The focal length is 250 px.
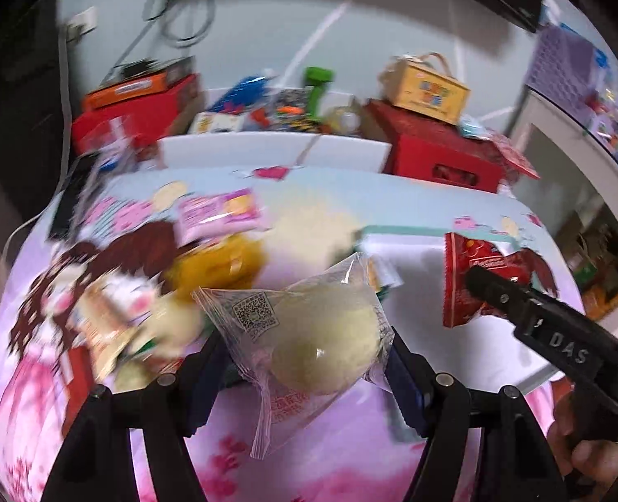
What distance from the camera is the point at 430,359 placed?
218 mm

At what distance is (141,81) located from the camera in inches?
13.89

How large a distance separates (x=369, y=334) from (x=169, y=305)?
0.165 meters

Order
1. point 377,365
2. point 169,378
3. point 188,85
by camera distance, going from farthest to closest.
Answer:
point 188,85 > point 377,365 > point 169,378

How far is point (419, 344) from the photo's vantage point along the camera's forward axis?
22.8cm

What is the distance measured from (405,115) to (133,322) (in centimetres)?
68.4

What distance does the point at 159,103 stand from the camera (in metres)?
0.395

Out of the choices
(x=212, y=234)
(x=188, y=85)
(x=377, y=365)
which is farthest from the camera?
(x=188, y=85)

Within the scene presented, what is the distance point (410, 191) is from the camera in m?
0.397

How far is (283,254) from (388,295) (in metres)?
0.124

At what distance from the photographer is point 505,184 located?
0.600 meters

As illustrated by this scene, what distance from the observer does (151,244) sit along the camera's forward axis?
0.859ft

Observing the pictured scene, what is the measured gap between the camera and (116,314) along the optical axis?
7.32 inches

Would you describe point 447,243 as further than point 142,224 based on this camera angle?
No

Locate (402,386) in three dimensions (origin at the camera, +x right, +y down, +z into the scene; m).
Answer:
(0.035, 0.050, 0.080)

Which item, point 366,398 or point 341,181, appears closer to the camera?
point 366,398

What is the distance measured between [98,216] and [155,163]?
0.816 feet

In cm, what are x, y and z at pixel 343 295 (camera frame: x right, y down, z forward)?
(1.6, 2.0, 11.5)

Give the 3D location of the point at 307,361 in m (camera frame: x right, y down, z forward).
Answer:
(-0.001, 0.045, 0.097)

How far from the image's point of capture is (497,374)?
20.7 centimetres

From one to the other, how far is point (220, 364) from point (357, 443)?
0.157 metres

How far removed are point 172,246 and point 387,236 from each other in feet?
0.845
